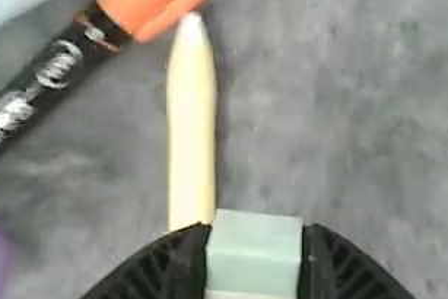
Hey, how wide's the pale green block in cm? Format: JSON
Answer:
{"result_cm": 1.7}
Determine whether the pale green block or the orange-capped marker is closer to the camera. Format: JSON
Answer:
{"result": "pale green block"}
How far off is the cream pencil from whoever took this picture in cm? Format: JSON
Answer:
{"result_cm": 15.0}
